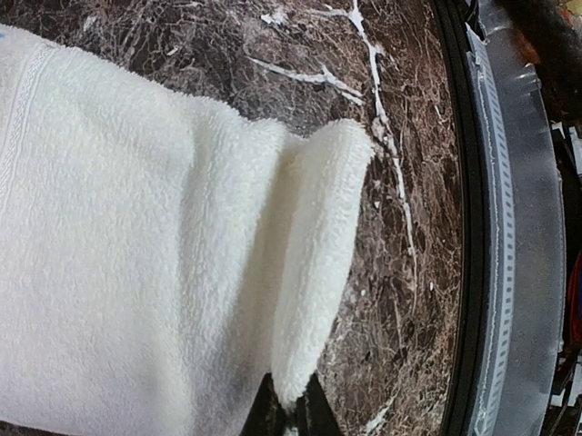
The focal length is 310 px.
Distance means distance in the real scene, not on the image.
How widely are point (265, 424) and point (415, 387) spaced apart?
0.150 m

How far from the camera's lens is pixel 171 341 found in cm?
9.5

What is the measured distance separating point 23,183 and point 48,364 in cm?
5.9

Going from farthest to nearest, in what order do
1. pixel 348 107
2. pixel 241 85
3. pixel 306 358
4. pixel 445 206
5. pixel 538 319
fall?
pixel 538 319, pixel 445 206, pixel 348 107, pixel 241 85, pixel 306 358

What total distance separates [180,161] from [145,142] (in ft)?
0.046

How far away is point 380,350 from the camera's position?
15.4 centimetres

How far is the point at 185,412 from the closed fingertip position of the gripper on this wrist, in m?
0.041

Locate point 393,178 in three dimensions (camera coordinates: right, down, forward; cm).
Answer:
(6.4, -2.3, 17.2)

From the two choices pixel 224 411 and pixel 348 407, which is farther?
pixel 348 407

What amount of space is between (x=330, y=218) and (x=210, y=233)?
0.040m

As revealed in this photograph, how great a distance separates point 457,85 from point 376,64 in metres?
0.124

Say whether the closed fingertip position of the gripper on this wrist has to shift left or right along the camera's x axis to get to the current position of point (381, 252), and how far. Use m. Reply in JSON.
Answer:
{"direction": "right", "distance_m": 0.050}

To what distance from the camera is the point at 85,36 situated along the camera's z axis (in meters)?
0.094

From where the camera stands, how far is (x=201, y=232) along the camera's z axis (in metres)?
0.103

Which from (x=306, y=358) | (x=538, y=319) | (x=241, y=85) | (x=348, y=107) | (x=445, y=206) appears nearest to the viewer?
(x=306, y=358)

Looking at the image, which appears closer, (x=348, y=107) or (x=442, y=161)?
(x=348, y=107)

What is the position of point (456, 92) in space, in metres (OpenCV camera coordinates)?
(0.160, -0.117, 0.240)

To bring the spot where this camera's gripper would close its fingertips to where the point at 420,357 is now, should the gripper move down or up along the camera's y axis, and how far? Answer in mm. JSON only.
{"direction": "down", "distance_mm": 34}

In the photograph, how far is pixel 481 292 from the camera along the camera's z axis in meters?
0.222

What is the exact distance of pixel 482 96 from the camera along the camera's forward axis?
265mm

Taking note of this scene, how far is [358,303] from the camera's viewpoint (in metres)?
0.149

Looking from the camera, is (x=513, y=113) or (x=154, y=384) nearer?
(x=154, y=384)

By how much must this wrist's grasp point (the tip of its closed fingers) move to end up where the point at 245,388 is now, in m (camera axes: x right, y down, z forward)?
(-0.016, 0.007, 0.008)

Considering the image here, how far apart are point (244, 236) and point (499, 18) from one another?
709 millimetres

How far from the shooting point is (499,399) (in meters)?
0.238

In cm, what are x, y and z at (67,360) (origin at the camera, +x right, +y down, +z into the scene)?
(-7.0, 4.6, 7.7)

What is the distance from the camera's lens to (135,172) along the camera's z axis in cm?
9.4
